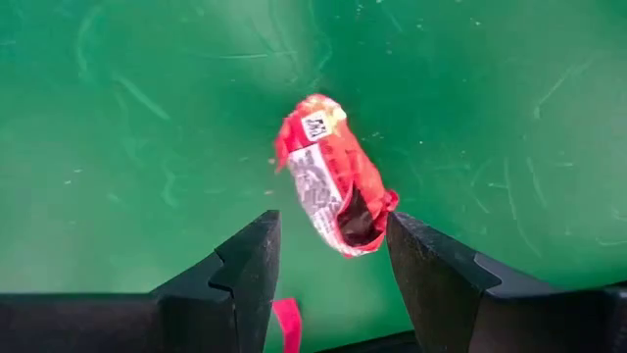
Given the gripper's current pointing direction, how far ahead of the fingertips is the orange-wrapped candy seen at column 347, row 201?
0.4 inches.

